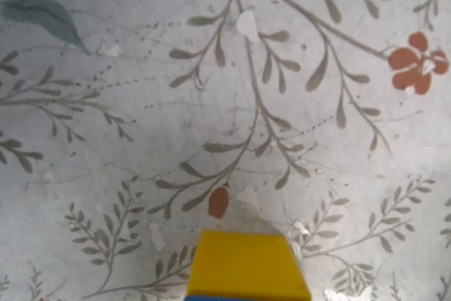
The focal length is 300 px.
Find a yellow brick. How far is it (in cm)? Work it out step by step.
Pixel: (246, 266)
Edges: (193, 261), (300, 270)
Size in pixels = sqrt((300 - 193)**2 + (270 - 261)**2) = 107 px
Real size ~ 3.1 cm
Distance from the camera = focal length * real size / size in pixels = 300 * 3.1 / 107 = 8.7 cm
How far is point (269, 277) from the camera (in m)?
0.08
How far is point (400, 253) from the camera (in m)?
0.12
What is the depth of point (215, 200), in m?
0.11
